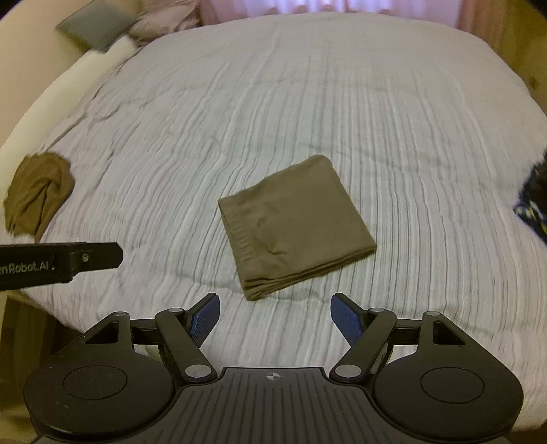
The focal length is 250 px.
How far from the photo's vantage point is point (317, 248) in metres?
0.373

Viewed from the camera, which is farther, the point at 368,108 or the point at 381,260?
the point at 368,108

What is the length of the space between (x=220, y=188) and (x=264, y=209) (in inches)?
4.73

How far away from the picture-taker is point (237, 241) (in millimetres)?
397

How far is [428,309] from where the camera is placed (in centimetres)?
31.5

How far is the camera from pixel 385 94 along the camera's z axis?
0.533m

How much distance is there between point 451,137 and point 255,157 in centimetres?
44.7

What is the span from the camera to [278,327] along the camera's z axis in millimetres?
333

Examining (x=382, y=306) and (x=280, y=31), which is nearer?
(x=382, y=306)

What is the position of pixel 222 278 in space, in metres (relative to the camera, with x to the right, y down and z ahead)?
(-0.084, 0.064, 0.390)

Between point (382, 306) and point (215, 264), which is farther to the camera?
point (215, 264)

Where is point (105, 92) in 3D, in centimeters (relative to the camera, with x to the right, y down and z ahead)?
(-74.6, -63.4, 79.6)

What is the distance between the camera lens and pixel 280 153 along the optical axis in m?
0.498

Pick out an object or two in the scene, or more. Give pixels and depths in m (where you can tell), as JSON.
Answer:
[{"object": "crumpled brown cloth", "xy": [37, 191]}, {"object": "pale grey ribbed quilt", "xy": [307, 102], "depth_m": 0.554}, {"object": "neatly folded olive-brown square garment", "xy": [295, 224], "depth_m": 0.395}]

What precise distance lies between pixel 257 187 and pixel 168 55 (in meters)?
0.958

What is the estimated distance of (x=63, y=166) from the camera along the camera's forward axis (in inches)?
21.46

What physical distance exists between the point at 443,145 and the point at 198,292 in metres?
0.567

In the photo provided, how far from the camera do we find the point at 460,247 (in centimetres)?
34.7
